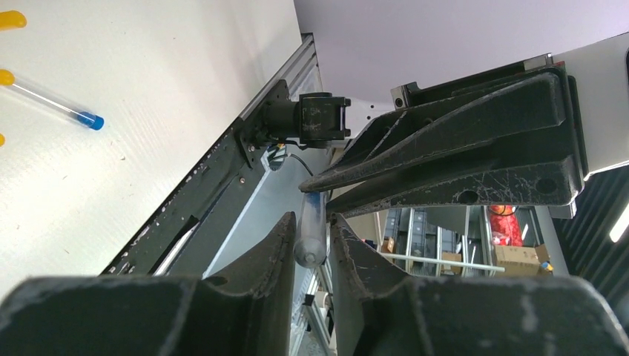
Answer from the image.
more remote of the spot at pixel (x=170, y=236) and the spot at pixel (x=39, y=71)	the spot at pixel (x=170, y=236)
the spot at pixel (x=232, y=144) z distance from camera	0.482 m
depth reading for the spot at pixel (x=12, y=160)	0.229 m
